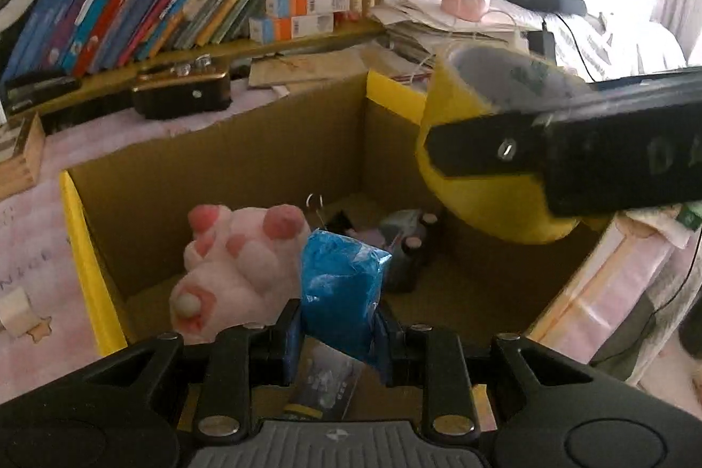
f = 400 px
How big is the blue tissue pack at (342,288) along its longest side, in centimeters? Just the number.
3.9
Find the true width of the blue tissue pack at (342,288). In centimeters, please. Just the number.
2.6
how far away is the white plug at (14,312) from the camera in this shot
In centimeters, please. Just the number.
22.0
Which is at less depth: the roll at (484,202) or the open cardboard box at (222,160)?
roll
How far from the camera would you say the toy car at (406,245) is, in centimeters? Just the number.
25.9
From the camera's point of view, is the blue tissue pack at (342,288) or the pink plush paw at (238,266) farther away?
pink plush paw
